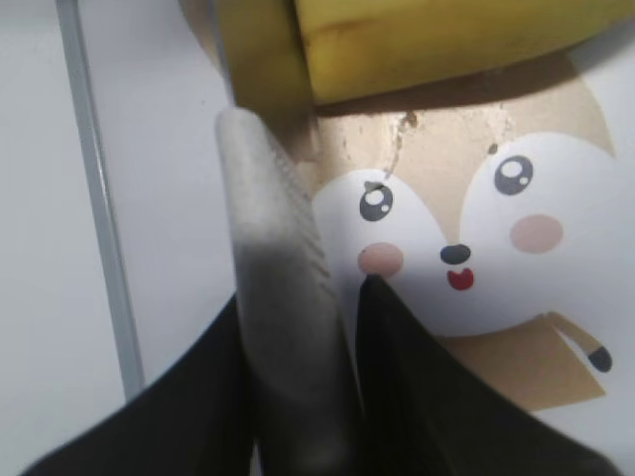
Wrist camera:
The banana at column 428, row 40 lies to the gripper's right.
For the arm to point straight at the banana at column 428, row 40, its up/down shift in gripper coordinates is 64 mm up.
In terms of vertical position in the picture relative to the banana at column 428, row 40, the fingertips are further down.
